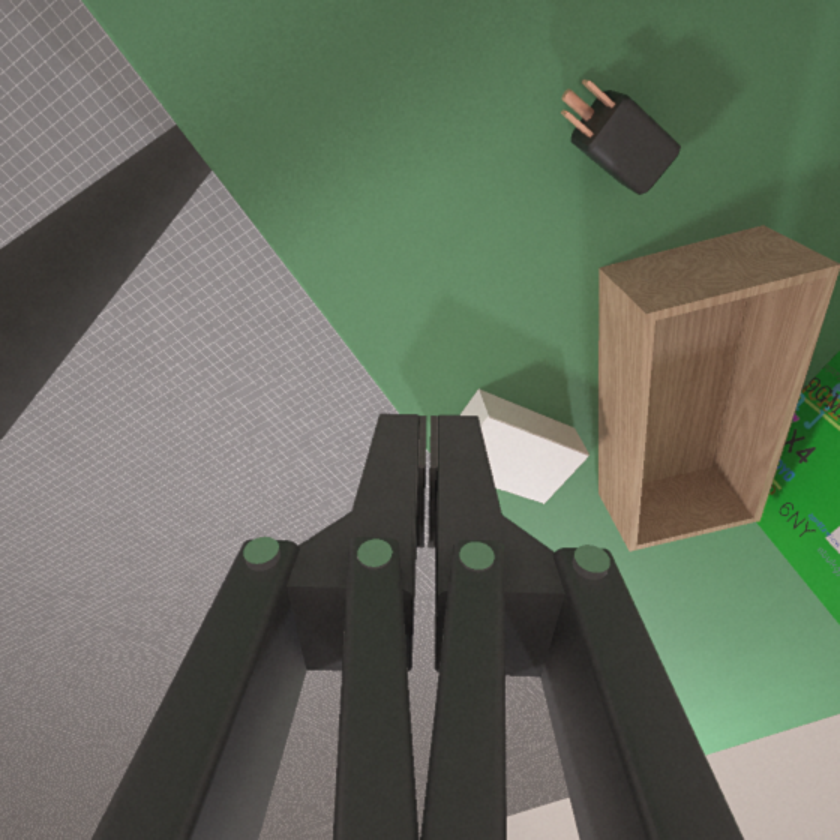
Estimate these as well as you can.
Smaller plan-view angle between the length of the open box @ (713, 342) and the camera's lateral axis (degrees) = 78
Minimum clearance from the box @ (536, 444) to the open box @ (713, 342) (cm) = 1.7
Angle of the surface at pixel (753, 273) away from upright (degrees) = 0
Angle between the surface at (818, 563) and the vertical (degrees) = 0
